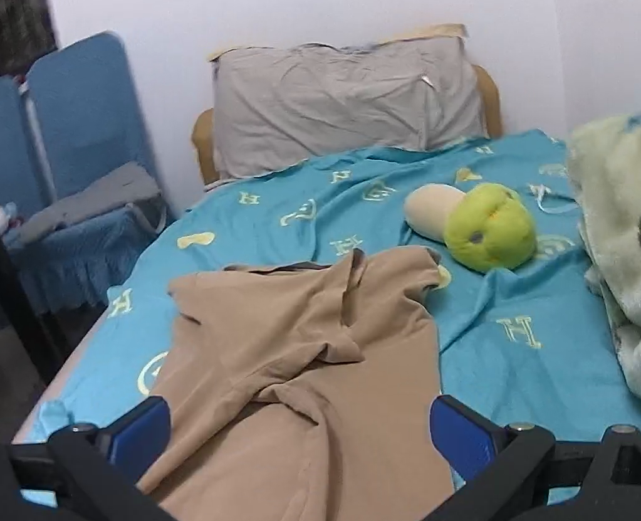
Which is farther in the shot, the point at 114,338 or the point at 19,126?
the point at 19,126

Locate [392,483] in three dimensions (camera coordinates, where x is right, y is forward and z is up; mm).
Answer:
(50, 283, -148)

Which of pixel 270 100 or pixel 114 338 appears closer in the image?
pixel 114 338

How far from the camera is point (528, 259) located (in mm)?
563

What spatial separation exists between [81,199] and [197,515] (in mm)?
1214

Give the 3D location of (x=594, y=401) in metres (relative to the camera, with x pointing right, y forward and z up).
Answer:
(0.241, 0.342, -0.118)

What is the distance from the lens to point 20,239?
3.533 ft

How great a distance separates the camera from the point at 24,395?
3.873 ft

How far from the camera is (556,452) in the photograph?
80mm

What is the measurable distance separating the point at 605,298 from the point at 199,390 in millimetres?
399

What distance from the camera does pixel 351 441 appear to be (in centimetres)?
31.3

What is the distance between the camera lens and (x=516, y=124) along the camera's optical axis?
1.28 metres

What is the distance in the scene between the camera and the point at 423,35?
1.13 metres

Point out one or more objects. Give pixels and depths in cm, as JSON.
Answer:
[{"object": "grey pillow", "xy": [344, 97], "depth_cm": 109.6}, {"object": "green plush toy", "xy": [488, 226], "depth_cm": 54.9}]

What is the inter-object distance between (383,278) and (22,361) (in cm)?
142.8

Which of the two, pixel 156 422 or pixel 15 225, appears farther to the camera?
pixel 15 225

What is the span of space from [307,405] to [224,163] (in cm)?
95.7

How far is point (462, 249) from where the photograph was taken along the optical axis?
1.862ft
